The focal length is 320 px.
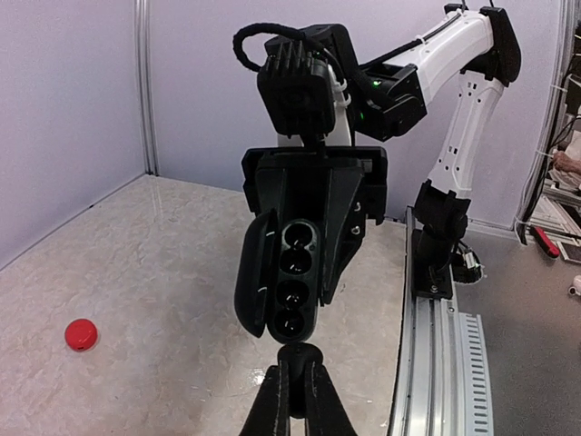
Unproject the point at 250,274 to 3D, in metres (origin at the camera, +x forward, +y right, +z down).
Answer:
(0.146, -0.019, 0.026)

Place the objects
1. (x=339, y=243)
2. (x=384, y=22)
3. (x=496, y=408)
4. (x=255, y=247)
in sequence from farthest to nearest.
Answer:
(x=384, y=22)
(x=496, y=408)
(x=339, y=243)
(x=255, y=247)

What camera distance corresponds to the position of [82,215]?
635mm

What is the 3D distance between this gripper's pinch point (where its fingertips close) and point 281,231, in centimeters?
8.9

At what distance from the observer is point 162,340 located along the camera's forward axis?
37.9cm

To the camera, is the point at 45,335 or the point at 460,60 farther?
the point at 45,335

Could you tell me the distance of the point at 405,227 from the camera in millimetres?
660

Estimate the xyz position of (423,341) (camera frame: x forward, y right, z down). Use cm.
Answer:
(39.3, 18.1, 16.7)

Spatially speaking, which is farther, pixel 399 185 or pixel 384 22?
pixel 399 185

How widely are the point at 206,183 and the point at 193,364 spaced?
618 mm

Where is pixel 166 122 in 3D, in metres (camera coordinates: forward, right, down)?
(0.838, -0.355, -0.274)

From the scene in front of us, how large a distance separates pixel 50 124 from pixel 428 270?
809 mm

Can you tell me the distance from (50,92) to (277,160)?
2.099 ft

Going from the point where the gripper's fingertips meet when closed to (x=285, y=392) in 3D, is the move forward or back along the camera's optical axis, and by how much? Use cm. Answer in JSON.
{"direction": "back", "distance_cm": 1.7}

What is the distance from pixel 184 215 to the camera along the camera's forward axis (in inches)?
25.99

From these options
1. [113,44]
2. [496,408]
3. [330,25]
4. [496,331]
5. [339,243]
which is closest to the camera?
[339,243]

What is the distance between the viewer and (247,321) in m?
0.138

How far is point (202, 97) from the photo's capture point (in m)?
0.770

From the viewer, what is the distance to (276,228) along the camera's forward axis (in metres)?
0.168

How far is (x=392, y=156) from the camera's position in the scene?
70.3 centimetres

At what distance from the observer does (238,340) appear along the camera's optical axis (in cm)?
39.2

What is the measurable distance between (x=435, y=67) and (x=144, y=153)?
82.8cm

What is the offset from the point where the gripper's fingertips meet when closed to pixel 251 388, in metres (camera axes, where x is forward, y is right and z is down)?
(0.237, -0.047, 0.143)

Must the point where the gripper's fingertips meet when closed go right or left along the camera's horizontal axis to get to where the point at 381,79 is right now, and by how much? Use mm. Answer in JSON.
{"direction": "right", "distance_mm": 88}

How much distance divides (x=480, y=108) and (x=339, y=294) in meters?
0.352

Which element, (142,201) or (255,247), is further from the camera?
(142,201)

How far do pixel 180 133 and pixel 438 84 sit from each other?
716mm
